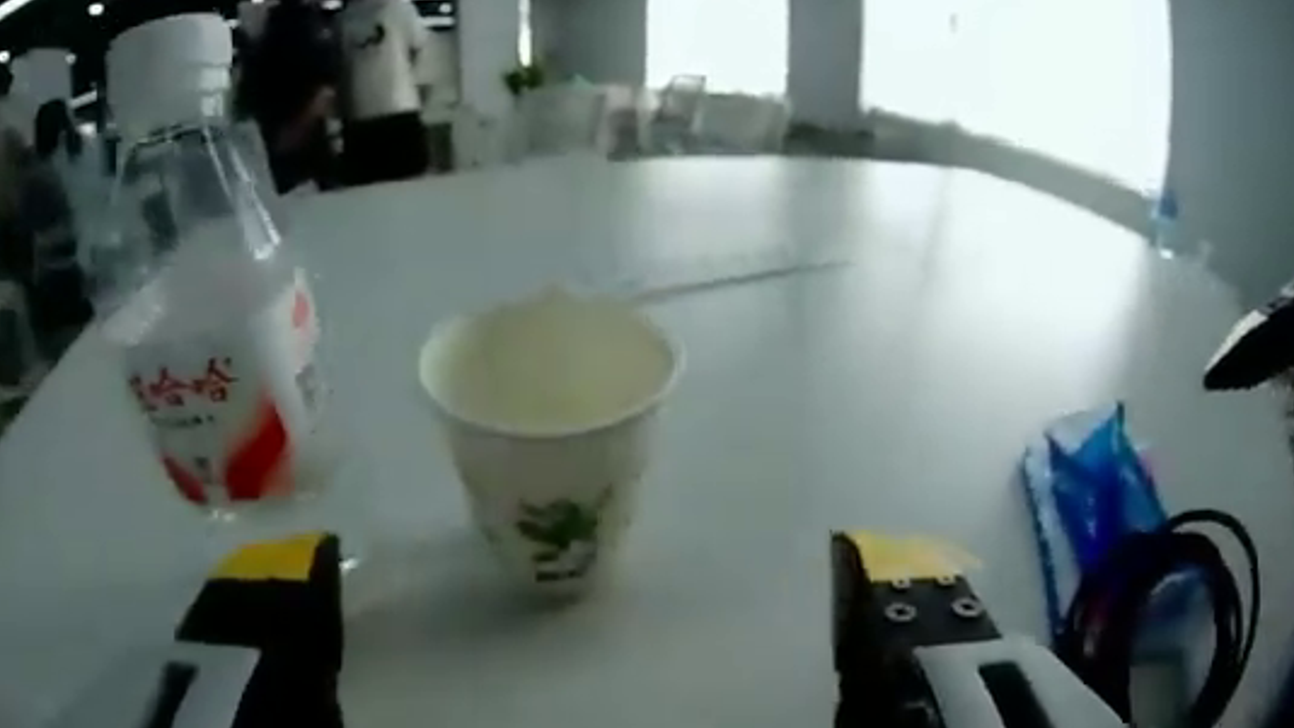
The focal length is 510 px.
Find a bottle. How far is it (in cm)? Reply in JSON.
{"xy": [218, 337], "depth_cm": 8.8}
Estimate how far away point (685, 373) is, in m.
0.275
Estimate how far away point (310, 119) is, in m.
1.930
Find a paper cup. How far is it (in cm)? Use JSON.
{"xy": [550, 434], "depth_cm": 11.1}
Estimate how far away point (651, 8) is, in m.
3.830
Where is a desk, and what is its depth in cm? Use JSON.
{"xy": [804, 240], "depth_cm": 50.3}
